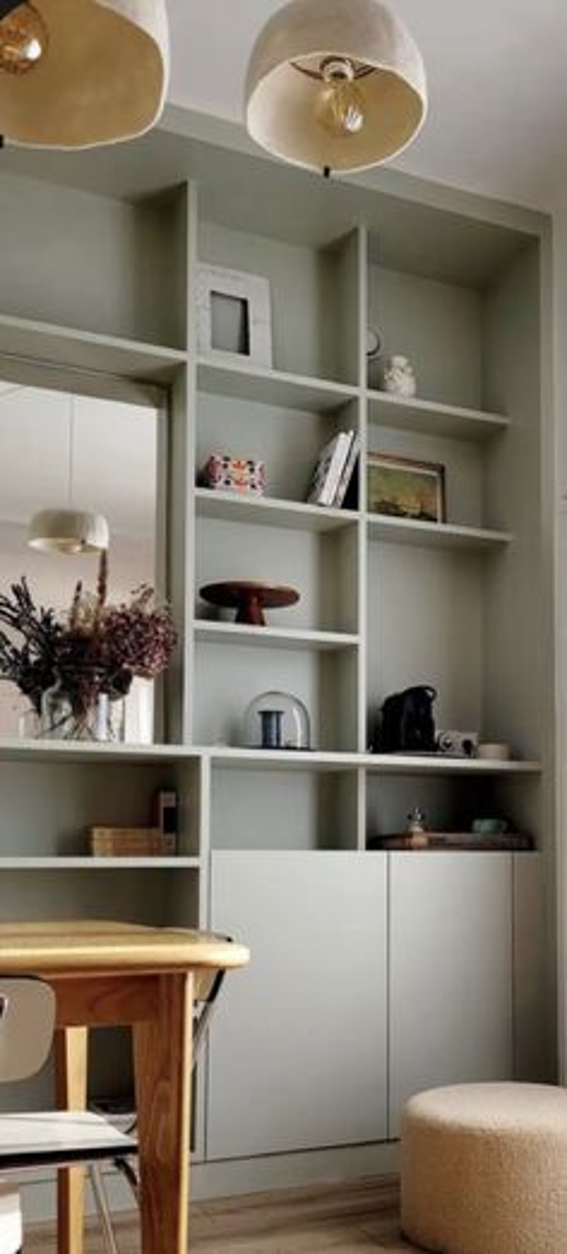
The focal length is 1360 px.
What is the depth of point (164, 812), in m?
3.779
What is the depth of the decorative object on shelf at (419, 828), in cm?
394.2
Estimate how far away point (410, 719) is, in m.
4.043
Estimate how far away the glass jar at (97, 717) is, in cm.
348.8
